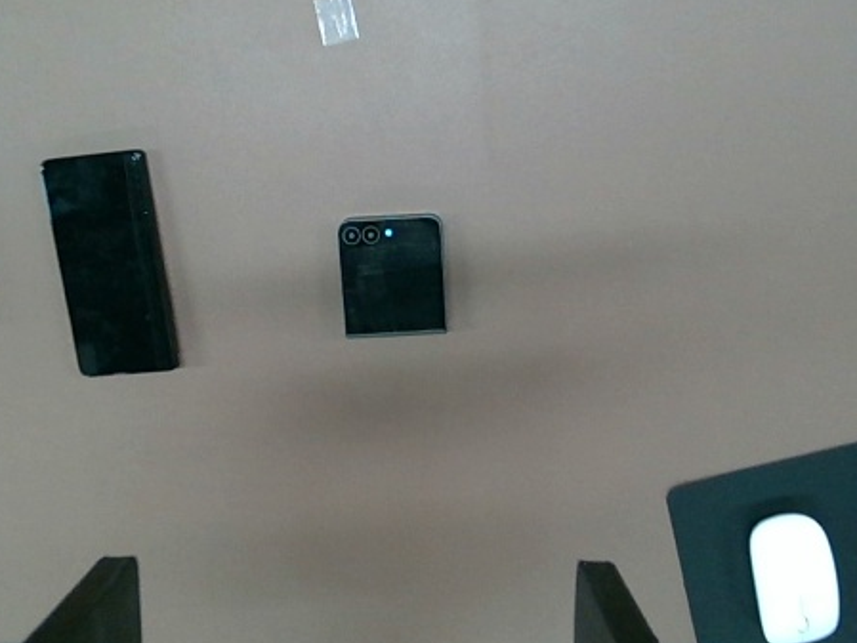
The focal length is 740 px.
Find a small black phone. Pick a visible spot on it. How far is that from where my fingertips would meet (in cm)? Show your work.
Where the fingertips would meet: at (360, 578), depth ~ 16.4 cm
Small black phone: at (102, 203), depth ~ 50.8 cm
Ahead = object depth - fingertip depth = 50.8 - 16.4 = 34.4 cm
Right of the fingertips ~ -20.0 cm
Down from the fingertips ~ -12.8 cm
Distance = sqrt(ahead**2 + right**2 + down**2) = sqrt(34.4**2 + (-20.0)**2 + (-12.8)**2) = 41.8 cm
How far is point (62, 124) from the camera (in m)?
0.51
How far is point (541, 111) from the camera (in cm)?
49.4
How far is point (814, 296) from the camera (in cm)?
51.7
